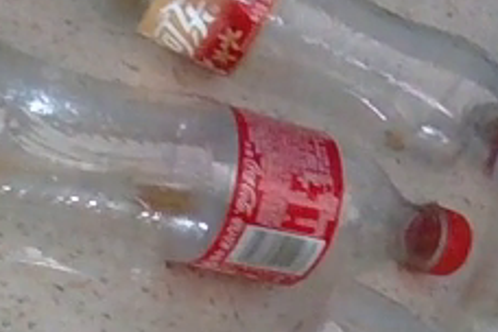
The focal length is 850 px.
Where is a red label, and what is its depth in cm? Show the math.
Location: (278, 230)
Opposite edges: (256, 279), (298, 125)
Size in the image = sqrt((298 - 256)^2 + (279 - 125)^2) = 160 px
True size ≈ 6.0 cm
Depth = focal length * true size / size in the image = 850 * 6.0 / 160 = 31.9 cm
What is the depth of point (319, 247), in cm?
31.9
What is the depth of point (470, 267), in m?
0.397
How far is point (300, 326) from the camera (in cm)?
35.1
